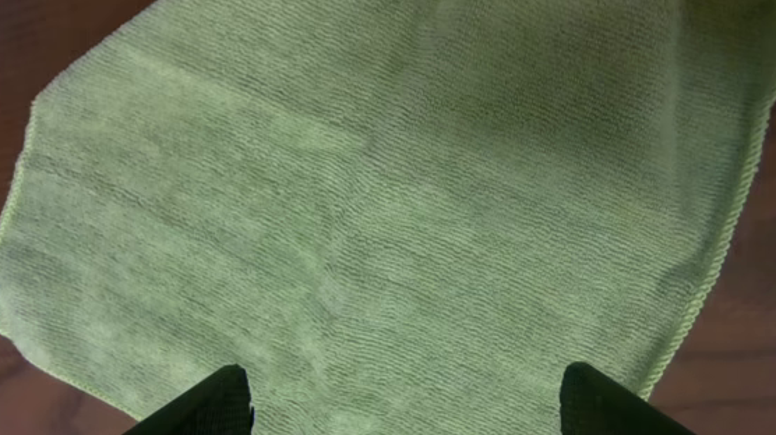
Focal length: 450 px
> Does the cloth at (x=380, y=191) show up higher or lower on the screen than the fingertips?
In the image, the cloth at (x=380, y=191) appears higher than the fingertips.
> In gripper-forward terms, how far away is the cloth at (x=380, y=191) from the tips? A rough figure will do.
Something like 11 cm.
